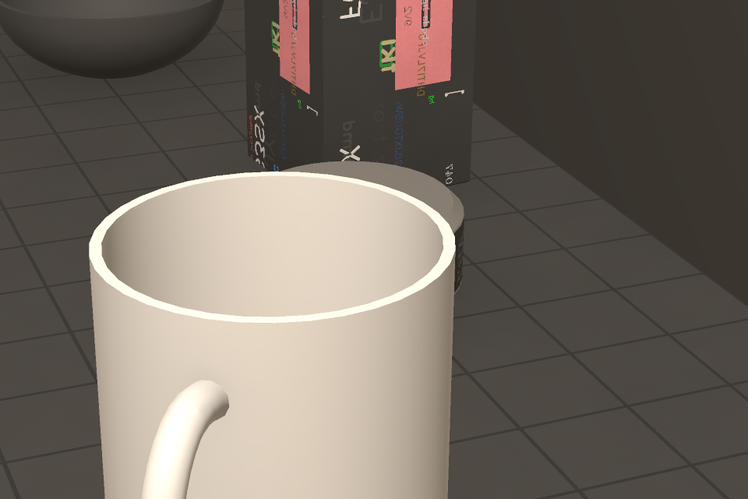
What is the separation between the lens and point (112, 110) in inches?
32.72

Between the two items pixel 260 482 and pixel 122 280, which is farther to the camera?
pixel 122 280

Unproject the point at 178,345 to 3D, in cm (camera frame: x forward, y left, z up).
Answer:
(39.6, 4.5, -2.2)

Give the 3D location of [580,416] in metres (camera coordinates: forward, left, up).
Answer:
(0.569, -0.068, -0.055)

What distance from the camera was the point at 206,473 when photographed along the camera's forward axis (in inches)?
16.06

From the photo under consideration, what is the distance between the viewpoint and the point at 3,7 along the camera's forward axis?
33.26 inches

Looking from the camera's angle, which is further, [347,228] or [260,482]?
[347,228]

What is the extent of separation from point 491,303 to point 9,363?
177mm

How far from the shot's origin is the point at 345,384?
400mm

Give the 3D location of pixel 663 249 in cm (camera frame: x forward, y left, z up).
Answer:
(69.1, -11.5, 0.0)

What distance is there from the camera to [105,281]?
40.8cm

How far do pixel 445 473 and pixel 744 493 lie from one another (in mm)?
126

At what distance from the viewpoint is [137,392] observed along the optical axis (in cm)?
41.0

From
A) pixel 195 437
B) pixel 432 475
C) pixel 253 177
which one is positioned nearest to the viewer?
pixel 195 437

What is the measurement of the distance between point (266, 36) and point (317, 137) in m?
0.055

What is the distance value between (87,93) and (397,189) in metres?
0.255

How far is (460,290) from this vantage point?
65.5 centimetres

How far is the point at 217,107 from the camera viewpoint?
0.836 metres

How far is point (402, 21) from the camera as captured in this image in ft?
2.310

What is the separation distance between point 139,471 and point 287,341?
5.8 cm

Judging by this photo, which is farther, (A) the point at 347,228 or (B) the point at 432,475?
(A) the point at 347,228

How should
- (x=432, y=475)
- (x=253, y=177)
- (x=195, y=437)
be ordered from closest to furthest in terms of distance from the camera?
(x=195, y=437), (x=432, y=475), (x=253, y=177)

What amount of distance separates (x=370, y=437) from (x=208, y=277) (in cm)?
8.8
